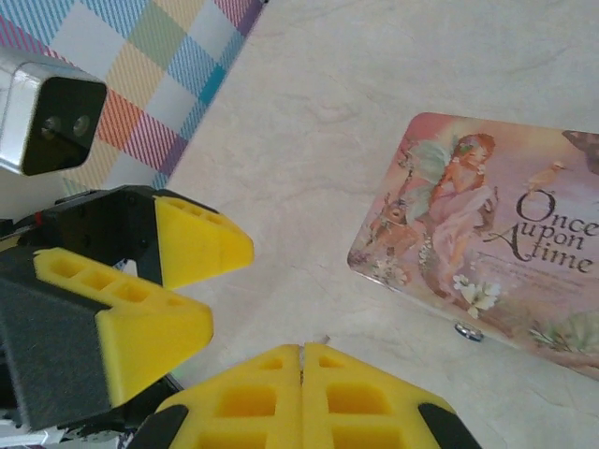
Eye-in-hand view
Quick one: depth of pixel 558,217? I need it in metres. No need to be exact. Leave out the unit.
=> 0.28
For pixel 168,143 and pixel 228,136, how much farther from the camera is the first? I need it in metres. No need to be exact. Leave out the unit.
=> 0.10
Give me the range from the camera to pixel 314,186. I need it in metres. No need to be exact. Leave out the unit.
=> 0.52
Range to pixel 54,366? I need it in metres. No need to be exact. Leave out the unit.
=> 0.11
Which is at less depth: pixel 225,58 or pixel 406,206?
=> pixel 406,206
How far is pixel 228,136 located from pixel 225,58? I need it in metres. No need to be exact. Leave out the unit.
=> 0.24
